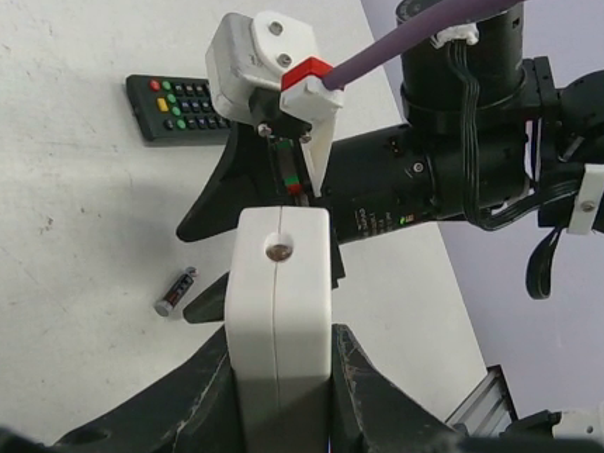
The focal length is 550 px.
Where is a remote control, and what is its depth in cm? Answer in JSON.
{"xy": [174, 114], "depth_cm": 39.0}
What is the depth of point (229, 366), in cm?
10.0
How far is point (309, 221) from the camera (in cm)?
10.8
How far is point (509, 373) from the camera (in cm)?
82.0
